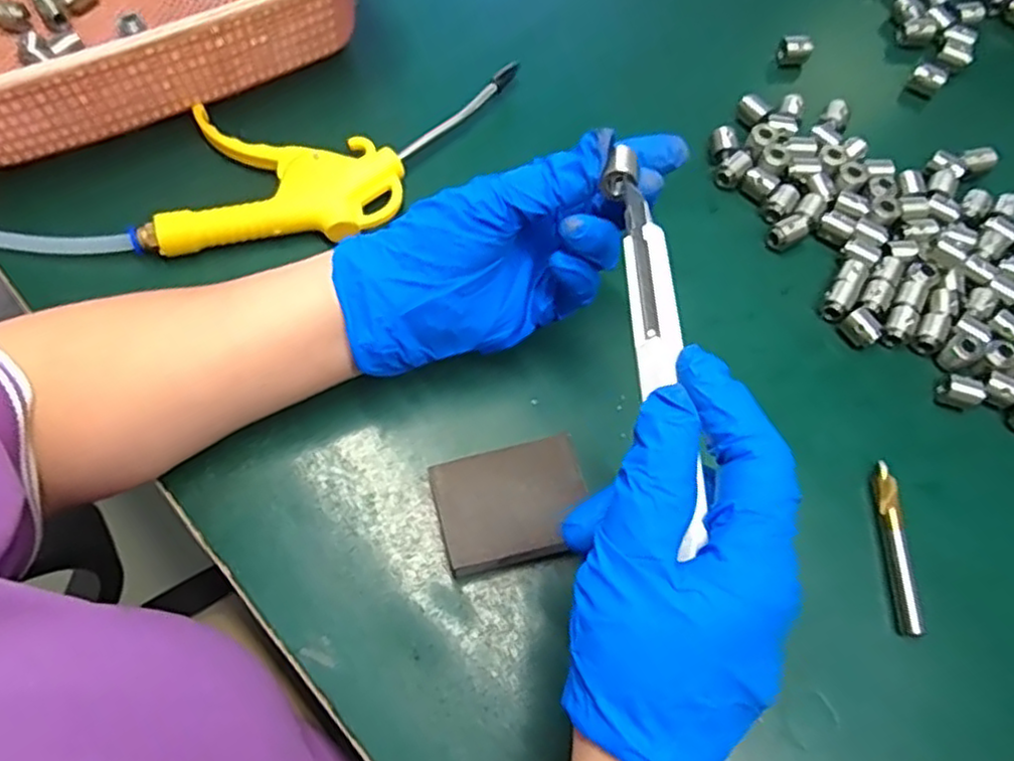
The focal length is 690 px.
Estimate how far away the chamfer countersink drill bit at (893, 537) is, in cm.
32.6
